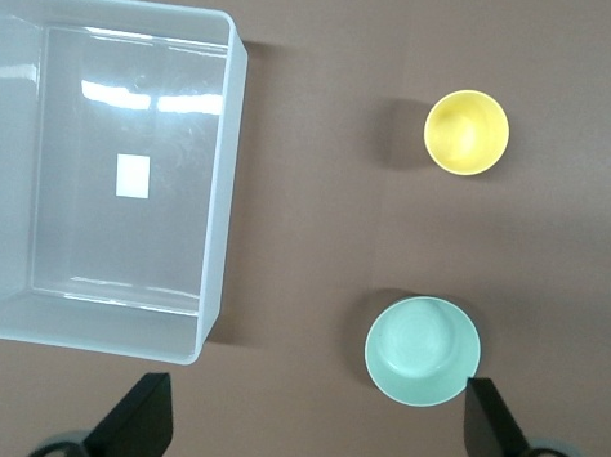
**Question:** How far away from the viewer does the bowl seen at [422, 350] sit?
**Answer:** Approx. 0.560m.

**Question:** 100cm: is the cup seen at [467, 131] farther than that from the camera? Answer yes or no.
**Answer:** No.

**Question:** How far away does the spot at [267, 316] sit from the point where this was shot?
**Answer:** Approx. 0.570m.

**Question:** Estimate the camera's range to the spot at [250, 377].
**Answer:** Approx. 0.582m.

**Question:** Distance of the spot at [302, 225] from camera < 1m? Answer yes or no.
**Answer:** Yes.

